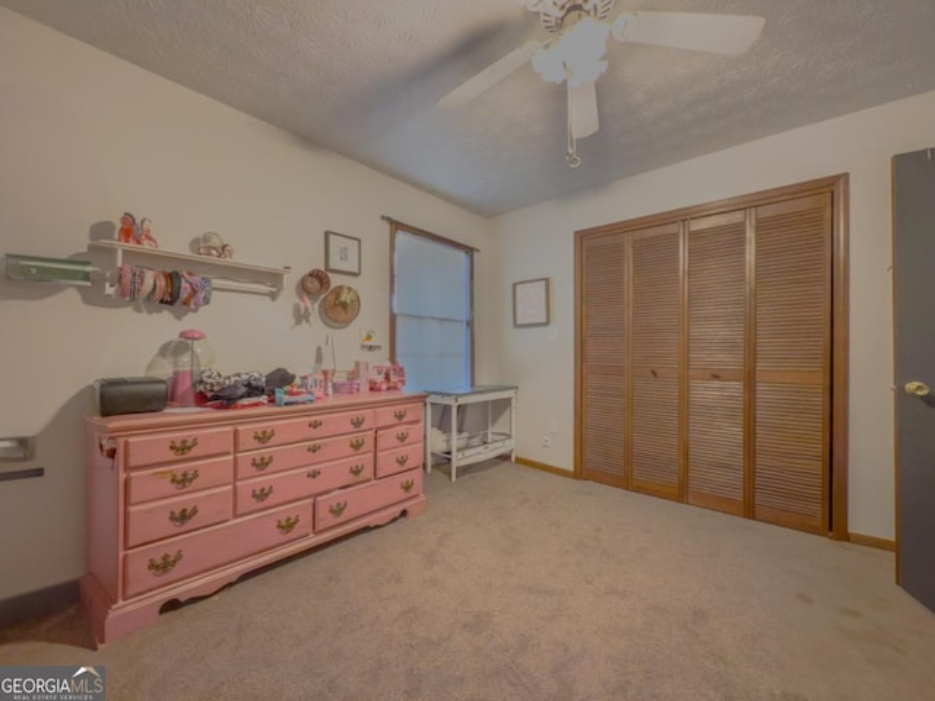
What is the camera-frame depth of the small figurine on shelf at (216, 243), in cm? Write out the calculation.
Edges: (194, 242), (233, 249)
Actual size across the view ≈ 21.3 cm
Size in the image = sqrt((233 - 194)^2 + (249 - 242)^2) = 40 px
Focal length ≈ 380 px
Depth = focal length * actual size / size in the image = 380 * 21.3 / 40 = 202.3 cm
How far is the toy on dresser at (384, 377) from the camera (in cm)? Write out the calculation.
Edges: (369, 377), (405, 377)
Actual size across the view ≈ 26.7 cm
Size in the image = 405 - 369 = 36 px
Depth = focal length * actual size / size in the image = 380 * 26.7 / 36 = 281.8 cm
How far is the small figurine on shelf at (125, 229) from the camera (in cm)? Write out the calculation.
Edges: (128, 212), (125, 243)
Actual size across the view ≈ 14.9 cm
Size in the image = sqrt((128 - 125)^2 + (243 - 212)^2) = 31 px
Depth = focal length * actual size / size in the image = 380 * 14.9 / 31 = 182.6 cm
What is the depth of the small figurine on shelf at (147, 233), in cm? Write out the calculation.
Edges: (142, 217), (152, 247)
Actual size across the view ≈ 15.6 cm
Size in the image = sqrt((152 - 142)^2 + (247 - 217)^2) = 32 px
Depth = focal length * actual size / size in the image = 380 * 15.6 / 32 = 185.2 cm
